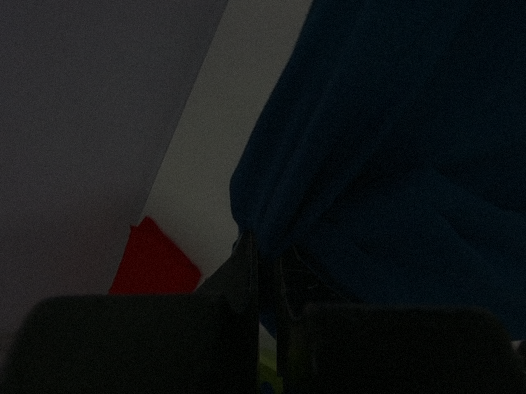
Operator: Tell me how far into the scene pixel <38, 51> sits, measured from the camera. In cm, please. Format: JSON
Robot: {"estimate_cm": 48.0}
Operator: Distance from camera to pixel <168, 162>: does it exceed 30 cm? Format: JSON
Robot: {"estimate": true}
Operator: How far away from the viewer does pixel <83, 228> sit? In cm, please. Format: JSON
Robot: {"estimate_cm": 66.2}
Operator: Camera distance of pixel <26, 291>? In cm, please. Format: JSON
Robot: {"estimate_cm": 62.1}
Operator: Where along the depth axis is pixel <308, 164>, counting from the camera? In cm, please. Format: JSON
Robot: {"estimate_cm": 11.0}
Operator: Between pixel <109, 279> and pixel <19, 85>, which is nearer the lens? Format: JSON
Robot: {"estimate": "pixel <19, 85>"}
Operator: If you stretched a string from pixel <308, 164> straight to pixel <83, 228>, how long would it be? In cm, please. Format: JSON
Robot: {"estimate_cm": 68.3}
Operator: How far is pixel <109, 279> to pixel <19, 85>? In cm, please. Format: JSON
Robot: {"estimate_cm": 47.1}
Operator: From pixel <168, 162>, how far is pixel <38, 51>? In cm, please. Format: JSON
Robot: {"estimate_cm": 30.5}
